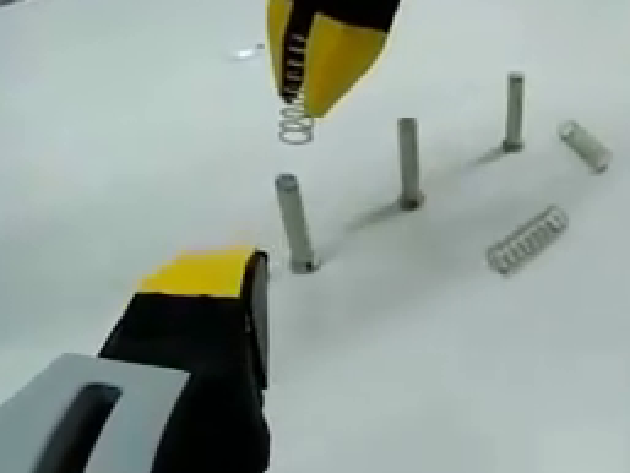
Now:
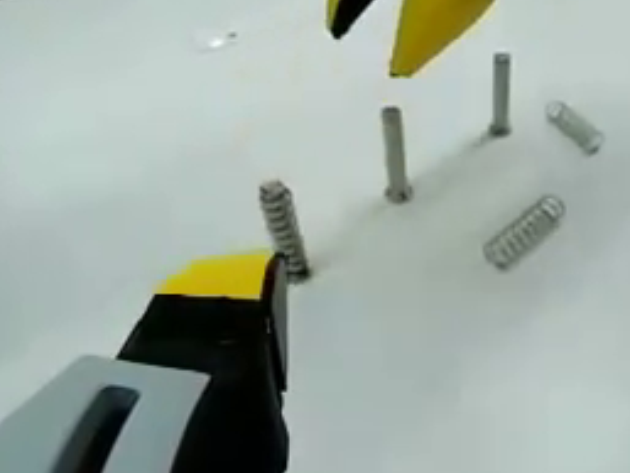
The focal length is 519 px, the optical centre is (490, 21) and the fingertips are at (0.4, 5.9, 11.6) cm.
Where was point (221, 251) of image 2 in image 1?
[212, 246]
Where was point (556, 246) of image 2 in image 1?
[558, 255]
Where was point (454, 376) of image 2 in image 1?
[452, 370]
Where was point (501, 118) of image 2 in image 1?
[514, 134]
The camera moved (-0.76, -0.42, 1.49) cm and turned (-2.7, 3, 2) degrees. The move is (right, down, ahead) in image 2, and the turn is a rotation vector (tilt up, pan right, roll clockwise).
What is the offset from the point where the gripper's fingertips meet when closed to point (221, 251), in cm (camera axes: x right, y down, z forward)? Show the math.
In image 1: (212, 246)
Lens distortion: too large to triangulate
Depth ≈ 23.3 cm
Right of the camera ≈ -14.4 cm
Down from the camera ≈ 12.4 cm
Offset = (right, down, depth) - fingertips = (-14.4, 12.4, 23.3) - (0.4, 5.9, 11.6) = (-14.8, 6.5, 11.7) cm
Between the fingers? no
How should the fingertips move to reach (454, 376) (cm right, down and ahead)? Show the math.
In image 1: (452, 370)
Lens distortion: large, but it mostly cancels out here
Without the rotation = (452, 370) rotated by (2.7, -3, -2) degrees = (438, 339)
Parallax in y = 339 - 376 = -37 px
Pixels from centre = 339 - 21 = 318 px
Depth = (focal length × move down - pixels from centre × move ahead) / parallax = (519 × (-0.42) - 318 × 1.49) / (-37) = (-217.98 - 473.82) / (-37) = -691.8 / (-37) = 18.7 cm
Right of the camera ≈ -1.5 cm
Down from the camera ≈ 15.4 cm
Offset = (right, down, depth) - fingertips = (-1.5, 15.4, 18.7) - (0.4, 5.9, 11.6) = (-1.9, 9.5, 7.1) cm
Between the fingers? no
